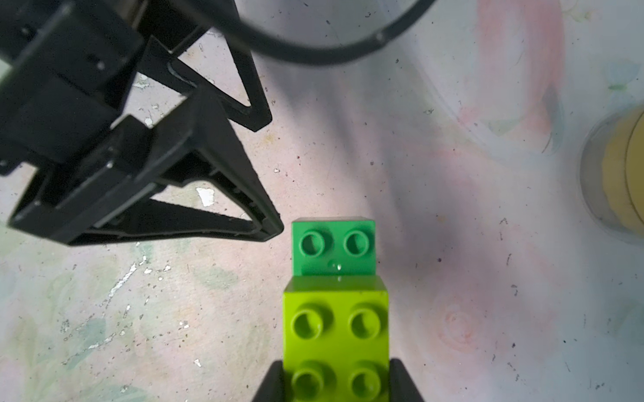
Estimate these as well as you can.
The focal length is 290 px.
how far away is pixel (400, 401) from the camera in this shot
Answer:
7.4cm
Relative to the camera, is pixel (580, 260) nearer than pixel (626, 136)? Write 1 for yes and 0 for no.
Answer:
0
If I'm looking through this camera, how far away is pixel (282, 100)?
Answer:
25.1cm
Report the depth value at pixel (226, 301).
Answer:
24.7cm
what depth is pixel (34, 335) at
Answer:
24.3cm
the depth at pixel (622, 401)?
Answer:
25.5cm
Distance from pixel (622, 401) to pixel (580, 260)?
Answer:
12.8cm
